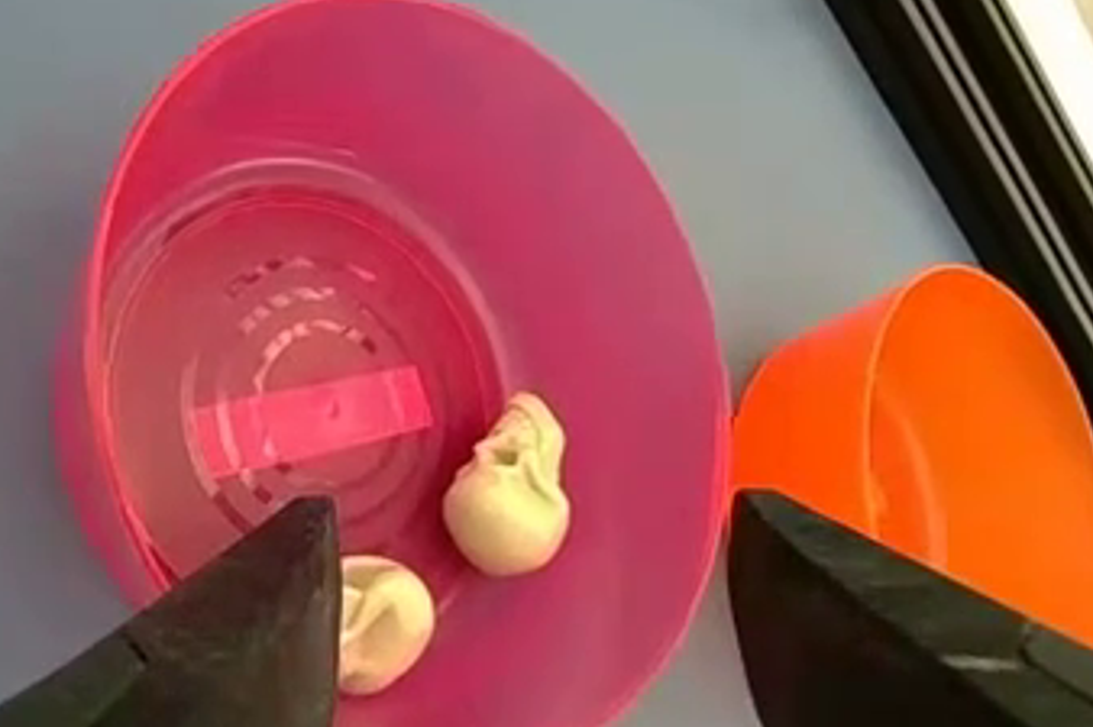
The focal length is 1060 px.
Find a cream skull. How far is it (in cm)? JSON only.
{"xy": [506, 502], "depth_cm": 19.1}
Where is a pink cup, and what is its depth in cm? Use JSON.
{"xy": [389, 250], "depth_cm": 20.8}
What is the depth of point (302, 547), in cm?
8.9
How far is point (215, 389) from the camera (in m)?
0.180
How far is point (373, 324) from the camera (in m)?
0.202
